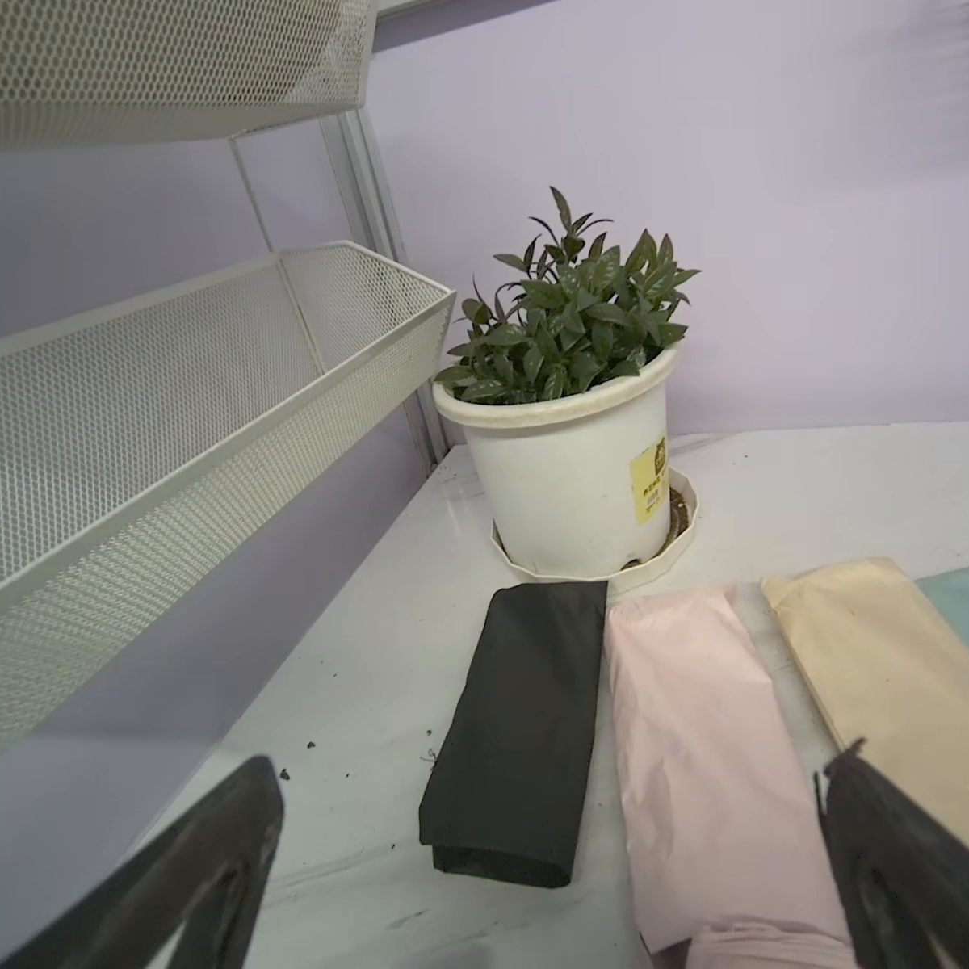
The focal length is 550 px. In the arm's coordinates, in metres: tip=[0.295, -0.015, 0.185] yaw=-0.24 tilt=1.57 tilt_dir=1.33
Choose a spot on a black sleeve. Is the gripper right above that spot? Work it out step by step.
Black sleeve: pixel (520, 737)
Spot straight below the gripper: below the image
Offset right in the image ≈ -0.044 m
Offset up in the image ≈ 0.125 m
Image right, in the arm's axes = (cos(yaw), sin(yaw)) = (cos(-0.24), sin(-0.24)) = (0.971, -0.238)
Image up, in the arm's axes = (-sin(yaw), cos(yaw)) = (0.238, 0.971)
Move = offset right × image right + offset up × image up = -0.044 × (0.971, -0.238) + 0.125 × (0.238, 0.971) = (-0.013, 0.132) m
Target = tip + move = (0.295, -0.015) + (-0.013, 0.132) = (0.282, 0.117) m
Distance to move = √((-0.013)² + 0.132²) = 0.133 m
Lined up (within 0.02 m)? 0.133 ≥ 0.02, so no
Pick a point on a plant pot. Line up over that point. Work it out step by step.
Plant pot: pixel (571, 487)
Spot straight below the gripper: below the image
Offset right in the image ≈ -0.006 m
Offset up in the image ≈ 0.231 m
Image right, in the arm's axes = (cos(yaw), sin(yaw)) = (cos(-0.24), sin(-0.24)) = (0.971, -0.238)
Image up, in the arm's axes = (-sin(yaw), cos(yaw)) = (0.238, 0.971)
Move = offset right × image right + offset up × image up = -0.006 × (0.971, -0.238) + 0.231 × (0.238, 0.971) = (0.049, 0.226) m
Target = tip + move = (0.295, -0.015) + (0.049, 0.226) = (0.344, 0.211) m
Distance to move = √(0.049² + 0.226²) = 0.231 m
Lined up before the move (within 0.02 m)? 0.231 ≥ 0.02, so no
